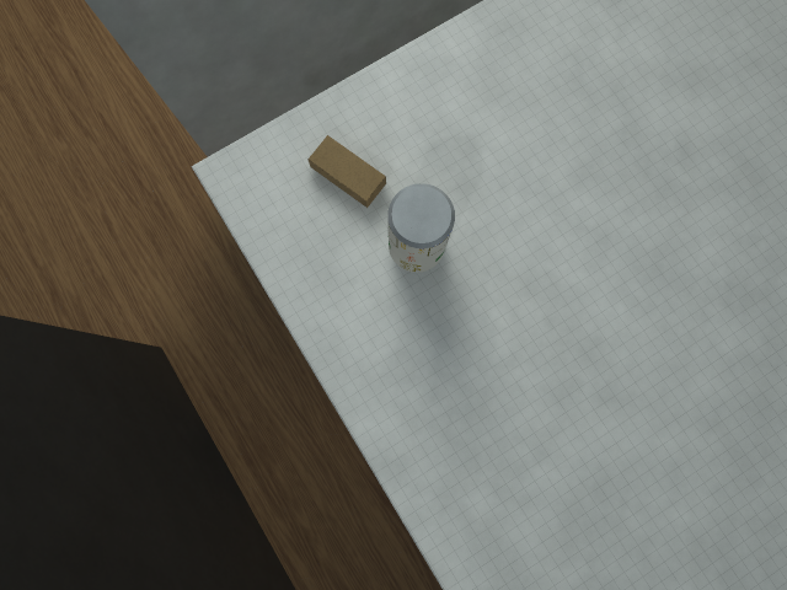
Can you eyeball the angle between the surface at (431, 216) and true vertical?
90 degrees.
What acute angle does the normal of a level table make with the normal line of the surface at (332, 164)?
0 degrees.
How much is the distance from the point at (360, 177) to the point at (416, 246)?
15.4 centimetres.
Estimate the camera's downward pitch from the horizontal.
80 degrees.
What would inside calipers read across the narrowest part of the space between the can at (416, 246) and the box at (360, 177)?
4.1 centimetres.
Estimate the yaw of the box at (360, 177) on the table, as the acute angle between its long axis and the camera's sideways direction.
37 degrees.
